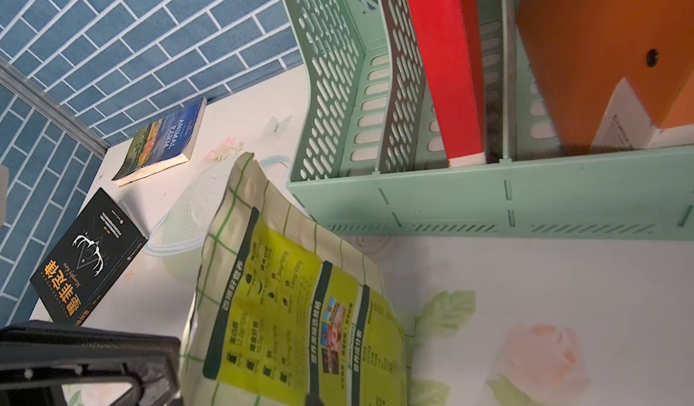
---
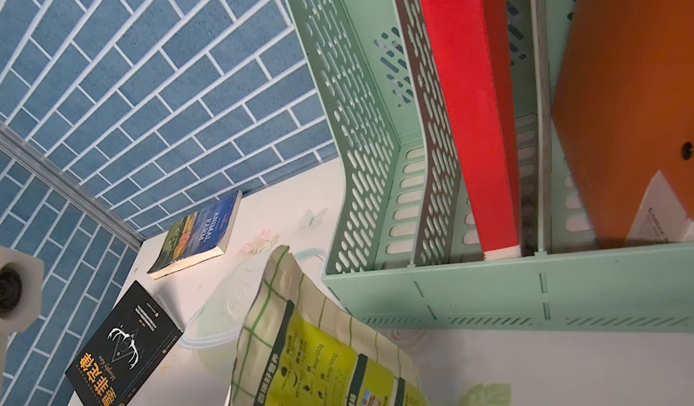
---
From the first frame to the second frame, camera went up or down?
Up.

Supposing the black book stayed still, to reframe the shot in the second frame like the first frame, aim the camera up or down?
Down.

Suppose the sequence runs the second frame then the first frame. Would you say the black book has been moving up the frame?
Yes.

